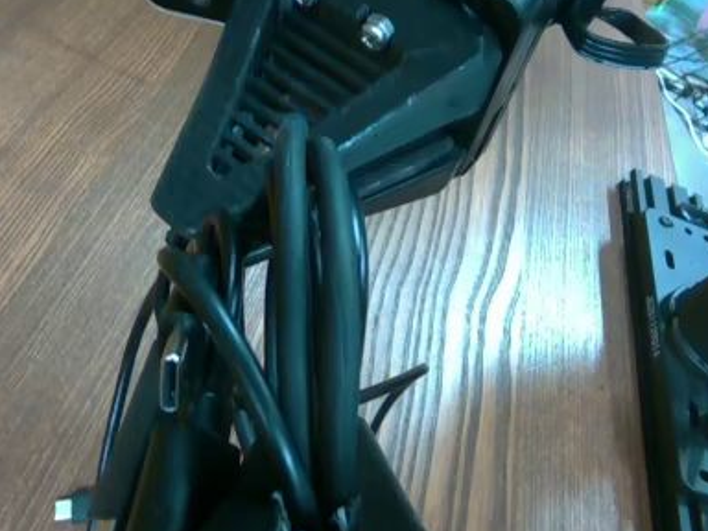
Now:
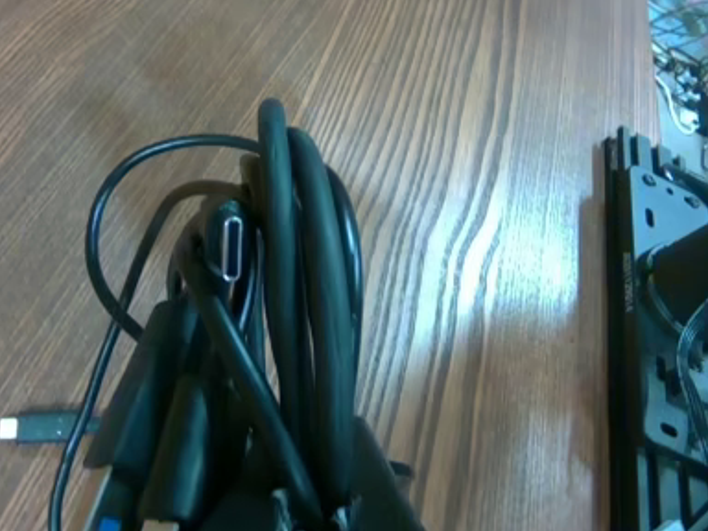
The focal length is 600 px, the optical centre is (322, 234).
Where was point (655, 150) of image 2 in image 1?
[670, 190]
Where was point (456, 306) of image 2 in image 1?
[481, 361]
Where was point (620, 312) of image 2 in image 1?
[648, 357]
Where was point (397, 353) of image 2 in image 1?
[426, 412]
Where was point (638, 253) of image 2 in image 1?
[661, 296]
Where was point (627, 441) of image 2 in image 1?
[667, 491]
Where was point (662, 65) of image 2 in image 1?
[679, 91]
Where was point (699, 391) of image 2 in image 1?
out of view
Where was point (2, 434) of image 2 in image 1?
[55, 516]
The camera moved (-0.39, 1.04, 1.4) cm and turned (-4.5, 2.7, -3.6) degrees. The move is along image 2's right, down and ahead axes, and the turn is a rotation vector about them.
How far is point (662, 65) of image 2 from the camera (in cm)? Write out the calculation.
In image 1: (679, 91)
Lens distortion: small
With the camera's turn undone = (679, 91) rotated by (4.5, -2.7, 3.6) degrees = (658, 67)
Disparity in x = 658 - 662 = -4 px, too small to triangulate
Depth ≈ 230.9 cm
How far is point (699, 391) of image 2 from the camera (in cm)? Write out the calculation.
In image 1: out of view, so can't triangulate
Depth ≈ 33.0 cm
